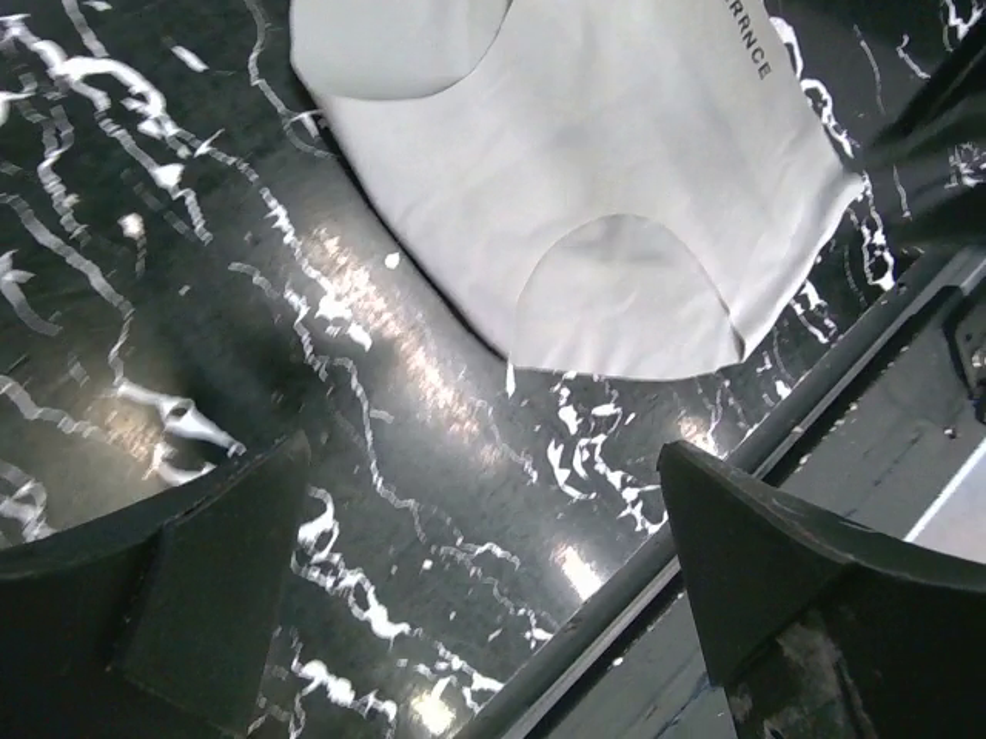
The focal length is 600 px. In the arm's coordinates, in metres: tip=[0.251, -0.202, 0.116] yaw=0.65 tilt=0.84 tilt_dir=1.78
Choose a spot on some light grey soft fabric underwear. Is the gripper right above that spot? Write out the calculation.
Light grey soft fabric underwear: at (613, 177)
Going straight down, the gripper lands at: (376, 391)
Offset right in the image ≈ 0.109 m
Offset up in the image ≈ 0.093 m
Image right, in the arm's axes = (cos(yaw), sin(yaw)) = (cos(0.65), sin(0.65)) = (0.796, 0.605)
Image up, in the arm's axes = (-sin(yaw), cos(yaw)) = (-0.605, 0.796)
Move = offset right × image right + offset up × image up = 0.109 × (0.796, 0.605) + 0.093 × (-0.605, 0.796) = (0.030, 0.140) m
Goal = tip + move = (0.251, -0.202) + (0.030, 0.140) = (0.281, -0.062) m
Distance to move = √(0.030² + 0.140²) = 0.143 m
Lined up (within 0.02 m)? 0.143 ≥ 0.02, so no
